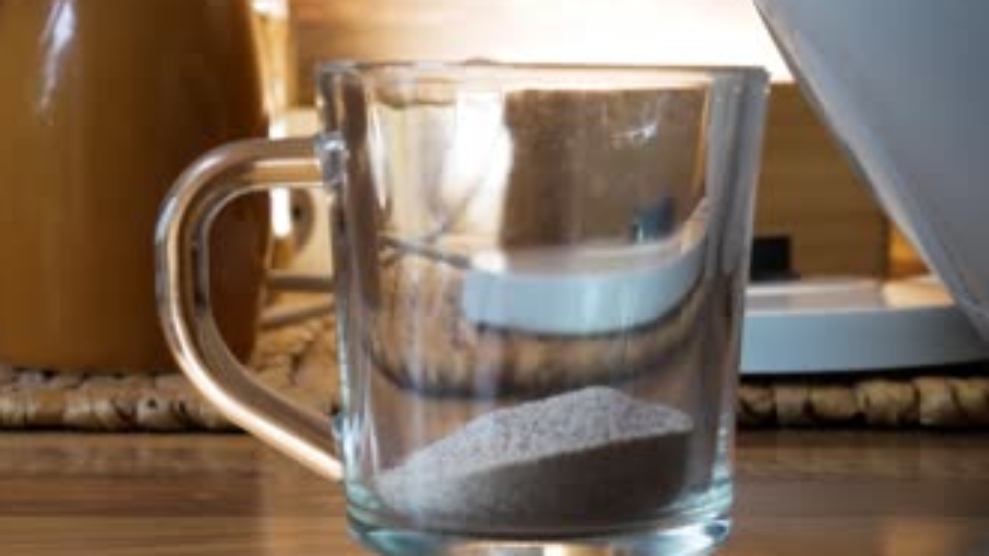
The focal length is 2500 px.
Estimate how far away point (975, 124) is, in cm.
48.4
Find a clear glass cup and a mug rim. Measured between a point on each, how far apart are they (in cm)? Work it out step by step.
Clear glass cup: pixel (506, 309), depth ≈ 45.5 cm
Mug rim: pixel (533, 67), depth ≈ 44.2 cm
Difference in the image plane ≈ 4.3 cm
Depth difference = 45.5 − 44.2 = 1.3 cm
Total distance = √(difference in the image plane² + depth difference²) = √(4.3² + 1.3²) = 4.5 cm
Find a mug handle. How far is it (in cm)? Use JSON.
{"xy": [195, 294], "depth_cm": 48.3}
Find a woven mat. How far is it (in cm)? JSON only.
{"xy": [321, 387], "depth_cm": 64.4}
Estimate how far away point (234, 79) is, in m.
0.663
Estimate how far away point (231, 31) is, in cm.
66.3
